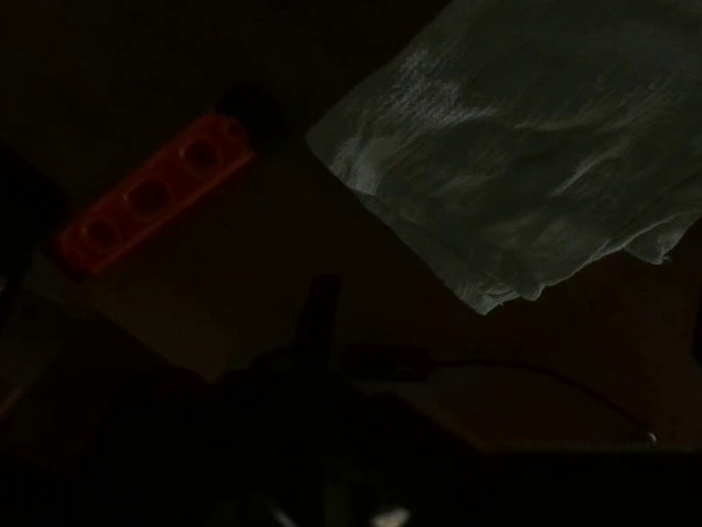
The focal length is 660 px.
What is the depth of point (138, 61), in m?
0.435
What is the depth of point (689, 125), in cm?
37.5
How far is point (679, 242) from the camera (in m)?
0.435
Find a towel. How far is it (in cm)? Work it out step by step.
Pixel: (545, 139)
Opposite edges: (453, 0), (682, 234)
Span in pixels = sqrt((682 - 453)^2 + (234 - 0)^2) = 327 px
Physical span ≈ 19.6 cm
Distance from the camera = focal length * physical span / span in pixels = 660 * 19.6 / 327 = 39.6 cm
